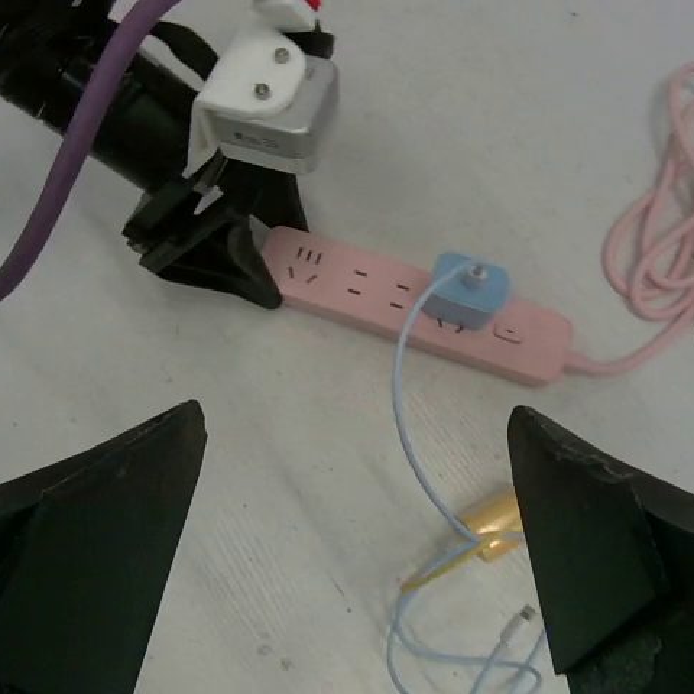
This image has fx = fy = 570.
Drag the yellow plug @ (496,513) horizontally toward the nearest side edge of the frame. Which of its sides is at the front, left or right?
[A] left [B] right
B
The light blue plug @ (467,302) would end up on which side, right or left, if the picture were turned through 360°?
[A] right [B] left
A
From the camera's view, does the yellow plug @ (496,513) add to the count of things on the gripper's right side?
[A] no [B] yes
B
